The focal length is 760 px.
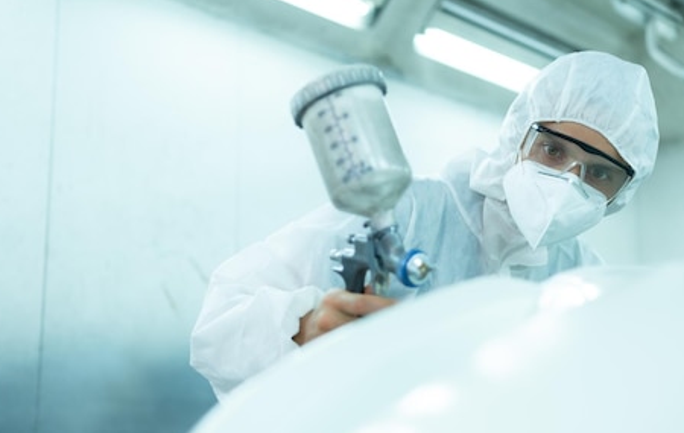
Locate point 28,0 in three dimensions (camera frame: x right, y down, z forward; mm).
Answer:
(-715, -491, 1765)

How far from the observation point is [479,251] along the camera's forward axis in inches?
59.0

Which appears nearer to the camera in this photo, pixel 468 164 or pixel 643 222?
pixel 468 164

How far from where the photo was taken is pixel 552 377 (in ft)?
1.52

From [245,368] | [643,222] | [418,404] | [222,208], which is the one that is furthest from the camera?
[643,222]

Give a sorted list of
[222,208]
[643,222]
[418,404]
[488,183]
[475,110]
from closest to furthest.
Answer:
[418,404] → [488,183] → [222,208] → [475,110] → [643,222]

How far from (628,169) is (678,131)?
6.62 ft

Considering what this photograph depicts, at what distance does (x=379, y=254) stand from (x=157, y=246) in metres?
1.15

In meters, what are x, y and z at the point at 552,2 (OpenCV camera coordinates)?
(0.72, -0.73, 2.62)

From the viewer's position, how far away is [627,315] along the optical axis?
20.4 inches

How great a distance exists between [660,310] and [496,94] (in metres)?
2.42

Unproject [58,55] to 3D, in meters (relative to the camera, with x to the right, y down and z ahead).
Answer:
(-0.66, -0.38, 1.80)

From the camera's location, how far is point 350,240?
973 mm

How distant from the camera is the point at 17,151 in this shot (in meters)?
1.71

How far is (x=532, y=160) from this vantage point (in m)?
1.42

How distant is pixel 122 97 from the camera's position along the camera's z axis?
1.91m

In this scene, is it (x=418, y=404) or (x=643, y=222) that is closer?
(x=418, y=404)

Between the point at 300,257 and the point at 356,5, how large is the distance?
1.25m

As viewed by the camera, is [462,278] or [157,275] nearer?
[462,278]

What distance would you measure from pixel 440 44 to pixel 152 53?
3.30 feet

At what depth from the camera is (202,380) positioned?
2.00 meters

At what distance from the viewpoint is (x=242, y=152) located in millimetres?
2170
